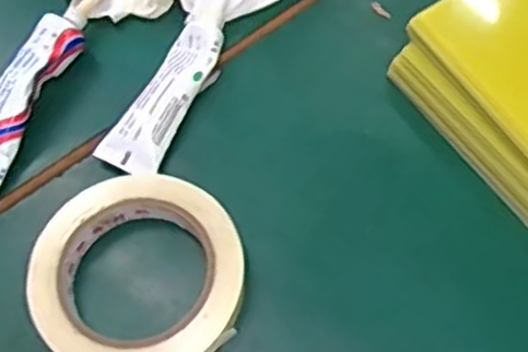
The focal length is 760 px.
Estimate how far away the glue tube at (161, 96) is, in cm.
47.5
